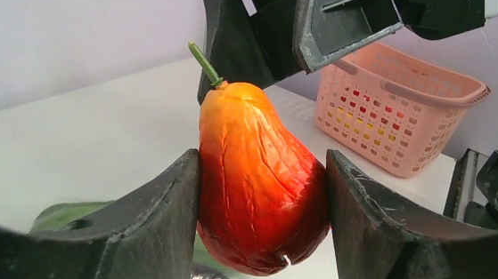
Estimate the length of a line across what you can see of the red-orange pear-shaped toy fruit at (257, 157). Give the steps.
True size ≈ 4.4 cm
Opposite edges: (200, 160), (313, 155)
Size in the image = √((313 - 200)² + (160 - 155)²) = 113 px
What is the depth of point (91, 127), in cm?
59.3
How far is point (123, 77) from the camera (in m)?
0.786
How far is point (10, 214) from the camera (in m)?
0.411
